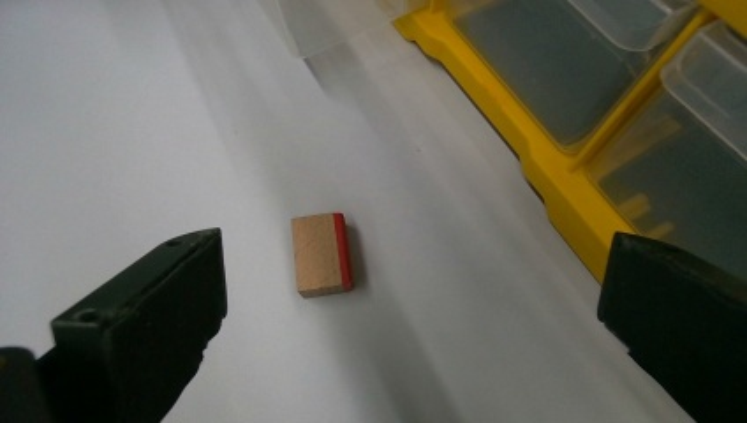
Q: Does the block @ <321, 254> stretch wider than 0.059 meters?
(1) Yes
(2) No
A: 2
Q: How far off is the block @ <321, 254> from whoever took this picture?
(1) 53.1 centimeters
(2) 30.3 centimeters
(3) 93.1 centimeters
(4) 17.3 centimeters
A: 4
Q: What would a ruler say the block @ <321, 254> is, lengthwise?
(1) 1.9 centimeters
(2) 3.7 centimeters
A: 2
